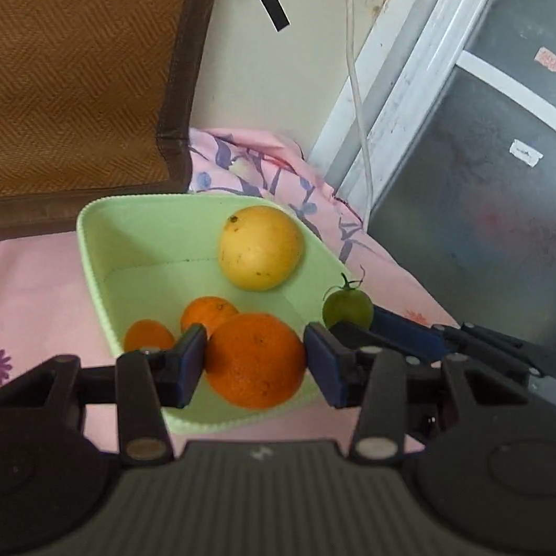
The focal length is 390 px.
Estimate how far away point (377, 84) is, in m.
0.500
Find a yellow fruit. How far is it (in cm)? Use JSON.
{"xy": [259, 246], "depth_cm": 26.8}
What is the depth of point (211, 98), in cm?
42.0
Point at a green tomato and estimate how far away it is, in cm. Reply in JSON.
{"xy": [348, 309], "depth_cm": 20.6}
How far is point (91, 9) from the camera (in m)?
0.256
